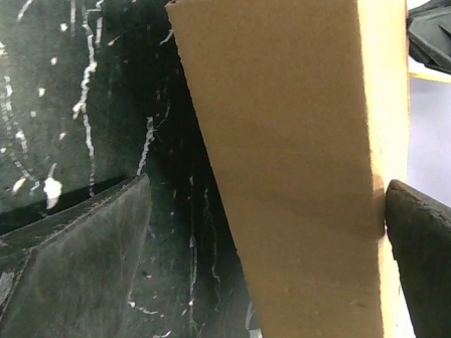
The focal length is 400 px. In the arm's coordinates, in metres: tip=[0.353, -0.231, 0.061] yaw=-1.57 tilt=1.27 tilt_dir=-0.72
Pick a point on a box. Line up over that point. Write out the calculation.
Box: pixel (293, 44)
Going straight down, the gripper lands at: (264, 187)
Gap right in the picture: about -0.028 m (as if seen from straight overhead; perspective puts the point's pixel right of the landing spot)
Gap up in the picture: about 0.048 m
Picture right, in the arm's axes = (cos(yaw), sin(yaw)) = (cos(-1.57), sin(-1.57)) = (0.001, -1.000)
Picture up, in the arm's axes = (-sin(yaw), cos(yaw)) = (1.000, 0.001)
Move = gap right * picture right + gap up * picture up = -0.028 * (0.001, -1.000) + 0.048 * (1.000, 0.001) = (0.048, 0.028) m
Goal = tip + move = (0.353, -0.231) + (0.048, 0.028) = (0.401, -0.203) m
Length of the move = sqrt(0.048^2 + 0.028^2) = 0.056 m
Lined up to begin with (within 0.02 m)? 0.056 >= 0.02, so no
